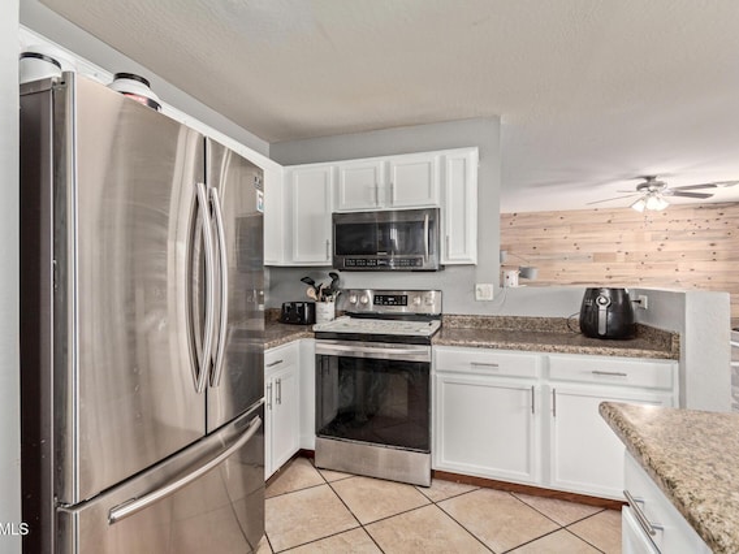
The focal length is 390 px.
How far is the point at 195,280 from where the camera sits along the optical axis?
4.16ft

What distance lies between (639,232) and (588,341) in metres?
4.92

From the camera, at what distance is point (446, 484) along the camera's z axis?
7.70 ft

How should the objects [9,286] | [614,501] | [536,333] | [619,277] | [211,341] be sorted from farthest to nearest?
[619,277] > [536,333] > [614,501] > [211,341] > [9,286]

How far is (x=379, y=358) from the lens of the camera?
2.35 metres

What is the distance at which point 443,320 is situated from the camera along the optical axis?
2859mm

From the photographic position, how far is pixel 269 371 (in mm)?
2153

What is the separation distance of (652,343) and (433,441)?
4.41ft

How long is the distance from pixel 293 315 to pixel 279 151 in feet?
4.72

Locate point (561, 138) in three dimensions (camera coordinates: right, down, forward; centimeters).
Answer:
(162, -117, 336)

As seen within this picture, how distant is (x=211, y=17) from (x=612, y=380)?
2.63 m

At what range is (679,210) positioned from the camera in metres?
6.04

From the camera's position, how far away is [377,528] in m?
1.93

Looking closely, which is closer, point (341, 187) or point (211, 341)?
point (211, 341)

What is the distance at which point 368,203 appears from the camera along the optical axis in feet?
9.11

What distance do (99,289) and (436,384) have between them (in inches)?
73.5

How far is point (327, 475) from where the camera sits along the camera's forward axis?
7.95 feet

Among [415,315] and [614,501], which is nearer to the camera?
[614,501]

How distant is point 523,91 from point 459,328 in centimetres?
159

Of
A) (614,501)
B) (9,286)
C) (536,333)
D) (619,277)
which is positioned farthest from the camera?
(619,277)

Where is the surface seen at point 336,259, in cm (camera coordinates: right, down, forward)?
(-24, -13, 279)

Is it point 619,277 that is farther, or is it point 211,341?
point 619,277

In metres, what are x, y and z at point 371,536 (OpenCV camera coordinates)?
(0.01, 1.25, 1.87)
